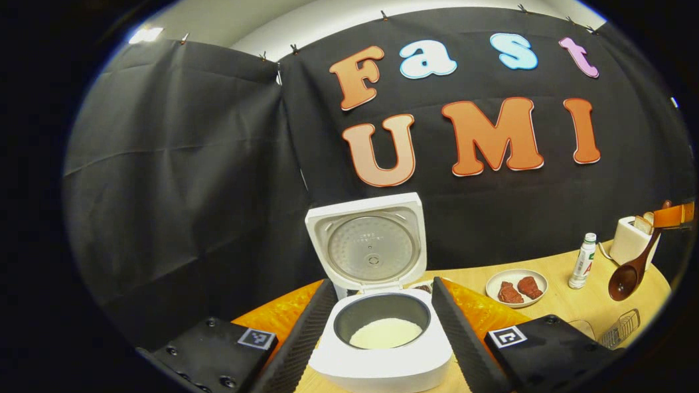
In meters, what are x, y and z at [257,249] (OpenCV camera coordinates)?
(-0.376, 0.241, 0.778)

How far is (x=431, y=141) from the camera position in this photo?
73.9 cm

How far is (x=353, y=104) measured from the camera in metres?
0.882

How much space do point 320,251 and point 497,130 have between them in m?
0.736

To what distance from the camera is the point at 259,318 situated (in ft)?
0.301

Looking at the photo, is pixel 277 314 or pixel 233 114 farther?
pixel 233 114

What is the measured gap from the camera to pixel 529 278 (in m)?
0.435

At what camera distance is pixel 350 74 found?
2.805 ft

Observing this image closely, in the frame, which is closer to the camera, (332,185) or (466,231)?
(466,231)

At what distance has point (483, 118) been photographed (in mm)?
610

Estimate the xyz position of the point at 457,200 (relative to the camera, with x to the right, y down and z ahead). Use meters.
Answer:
(0.409, 0.016, 0.736)

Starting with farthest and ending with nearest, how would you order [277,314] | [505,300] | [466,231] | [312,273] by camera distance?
1. [312,273]
2. [466,231]
3. [505,300]
4. [277,314]

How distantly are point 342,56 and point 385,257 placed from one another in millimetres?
1053

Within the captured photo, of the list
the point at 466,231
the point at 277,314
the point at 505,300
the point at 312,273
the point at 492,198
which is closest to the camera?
the point at 277,314

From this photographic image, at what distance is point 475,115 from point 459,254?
0.641 metres

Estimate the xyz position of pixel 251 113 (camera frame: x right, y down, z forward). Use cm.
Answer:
(-48.9, -44.7, 87.5)

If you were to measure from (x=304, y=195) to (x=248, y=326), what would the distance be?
1.031 m

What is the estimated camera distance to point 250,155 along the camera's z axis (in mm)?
836

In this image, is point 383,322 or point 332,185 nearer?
point 383,322

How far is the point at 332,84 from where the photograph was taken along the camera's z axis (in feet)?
3.011

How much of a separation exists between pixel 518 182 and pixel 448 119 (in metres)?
0.382

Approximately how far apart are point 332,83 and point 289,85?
1.086ft

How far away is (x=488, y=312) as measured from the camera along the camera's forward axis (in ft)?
0.255
